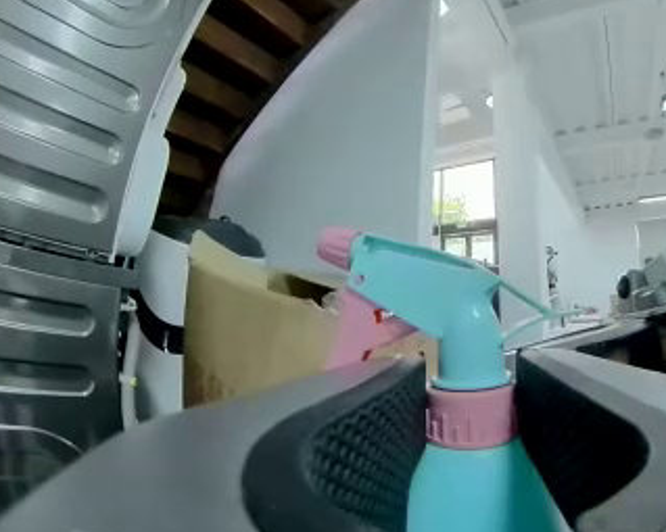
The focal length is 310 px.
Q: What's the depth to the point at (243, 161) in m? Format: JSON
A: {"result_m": 2.16}
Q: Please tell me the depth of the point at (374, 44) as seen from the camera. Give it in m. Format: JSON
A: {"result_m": 1.36}
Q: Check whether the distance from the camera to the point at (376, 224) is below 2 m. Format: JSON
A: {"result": true}
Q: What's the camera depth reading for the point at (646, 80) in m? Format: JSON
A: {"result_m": 1.39}
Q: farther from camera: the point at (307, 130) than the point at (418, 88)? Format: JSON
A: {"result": true}
